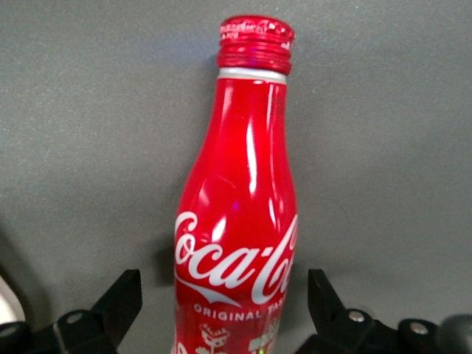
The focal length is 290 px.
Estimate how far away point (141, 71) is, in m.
0.131
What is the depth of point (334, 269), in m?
0.163
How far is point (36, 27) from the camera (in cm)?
12.4
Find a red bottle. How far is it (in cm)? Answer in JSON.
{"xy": [236, 185], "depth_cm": 10.3}
